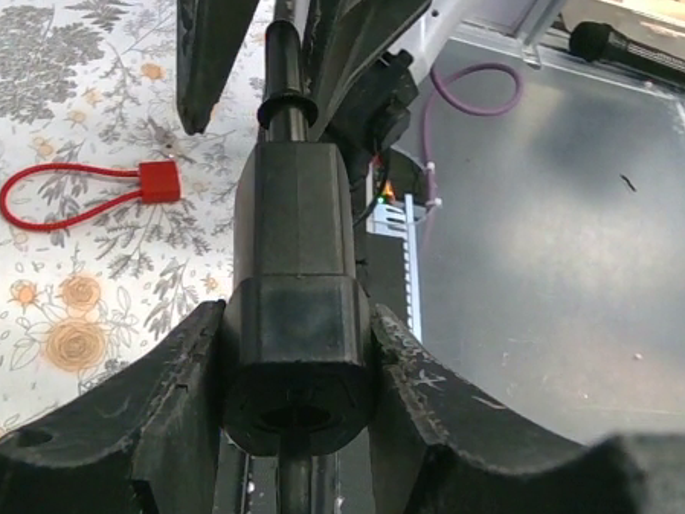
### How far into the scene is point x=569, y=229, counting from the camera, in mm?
670mm, roughly.

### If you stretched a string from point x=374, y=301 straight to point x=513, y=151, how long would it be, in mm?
roughly 271mm

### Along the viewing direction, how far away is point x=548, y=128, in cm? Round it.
Depth: 75cm.

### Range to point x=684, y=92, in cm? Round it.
It's roughly 89cm from the lens.

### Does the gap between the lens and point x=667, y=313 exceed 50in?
No

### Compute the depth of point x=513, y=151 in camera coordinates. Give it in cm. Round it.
71cm, roughly.

